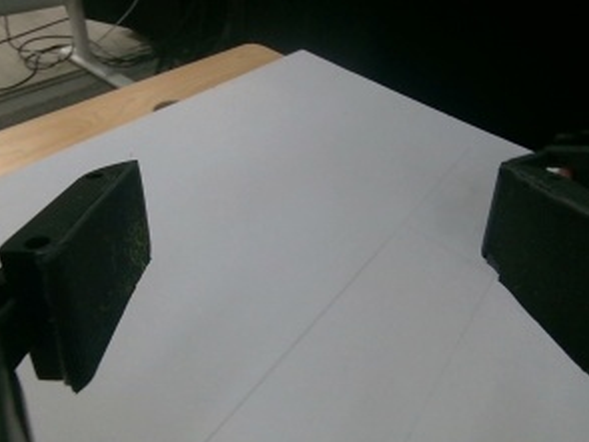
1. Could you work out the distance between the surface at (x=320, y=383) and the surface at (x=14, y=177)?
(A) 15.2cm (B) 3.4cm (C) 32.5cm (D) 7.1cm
(C)
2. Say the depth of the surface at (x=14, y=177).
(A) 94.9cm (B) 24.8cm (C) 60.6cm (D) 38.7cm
(D)
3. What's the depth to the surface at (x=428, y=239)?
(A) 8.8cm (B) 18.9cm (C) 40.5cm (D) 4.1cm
(C)
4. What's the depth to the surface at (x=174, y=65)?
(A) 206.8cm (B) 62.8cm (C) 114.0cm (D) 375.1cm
(A)
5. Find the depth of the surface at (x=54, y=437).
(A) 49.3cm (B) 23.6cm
(B)
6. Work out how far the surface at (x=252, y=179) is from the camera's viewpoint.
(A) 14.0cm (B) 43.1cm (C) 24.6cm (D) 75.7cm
(B)
